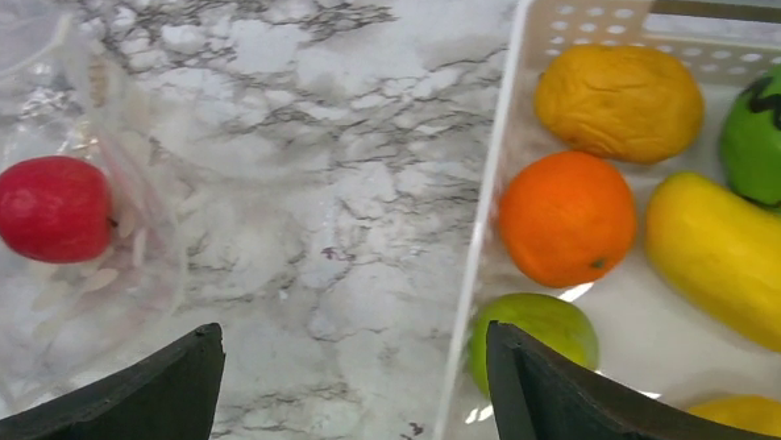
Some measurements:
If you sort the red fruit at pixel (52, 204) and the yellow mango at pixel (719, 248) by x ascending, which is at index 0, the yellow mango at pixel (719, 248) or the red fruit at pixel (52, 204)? the red fruit
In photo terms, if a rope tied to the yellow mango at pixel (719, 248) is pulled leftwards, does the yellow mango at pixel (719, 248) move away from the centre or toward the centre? toward the centre
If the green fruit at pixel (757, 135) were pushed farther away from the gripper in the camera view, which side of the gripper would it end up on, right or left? right
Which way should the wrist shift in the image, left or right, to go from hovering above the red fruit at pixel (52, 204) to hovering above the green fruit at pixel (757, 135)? right
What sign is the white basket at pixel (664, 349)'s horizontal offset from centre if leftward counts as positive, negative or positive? negative
